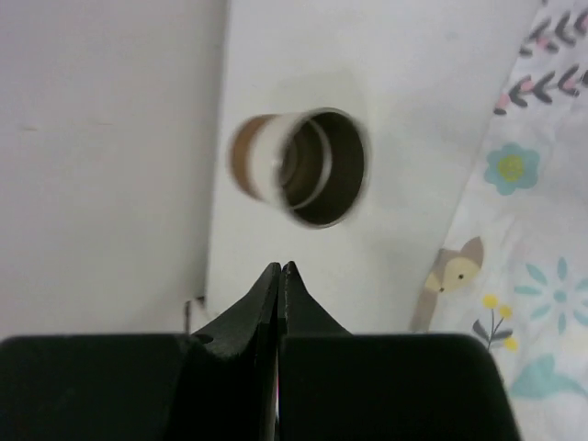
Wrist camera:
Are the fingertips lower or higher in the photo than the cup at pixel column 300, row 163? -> lower
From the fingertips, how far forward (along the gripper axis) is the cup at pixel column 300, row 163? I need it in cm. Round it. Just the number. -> 15
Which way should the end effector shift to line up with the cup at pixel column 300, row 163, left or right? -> right
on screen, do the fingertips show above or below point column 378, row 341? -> above
